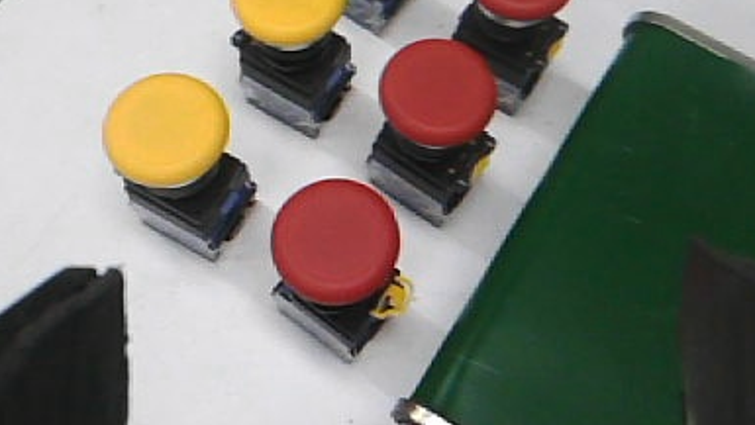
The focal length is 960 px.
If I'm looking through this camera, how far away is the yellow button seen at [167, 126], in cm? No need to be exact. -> 29 centimetres
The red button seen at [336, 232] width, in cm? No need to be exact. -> 4 centimetres
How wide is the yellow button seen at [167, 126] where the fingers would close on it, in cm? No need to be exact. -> 4 centimetres
